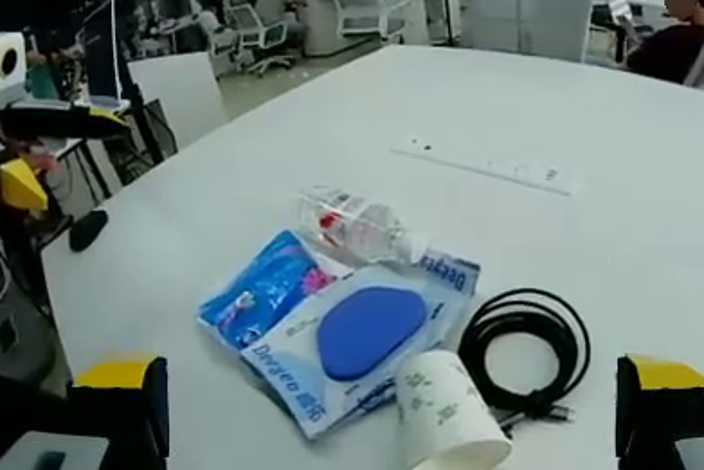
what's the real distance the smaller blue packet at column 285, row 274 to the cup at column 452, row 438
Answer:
25.0 cm
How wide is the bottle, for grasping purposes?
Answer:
6.0 cm
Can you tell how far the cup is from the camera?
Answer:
18.9 cm
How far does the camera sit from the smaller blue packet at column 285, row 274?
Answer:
38.6 cm
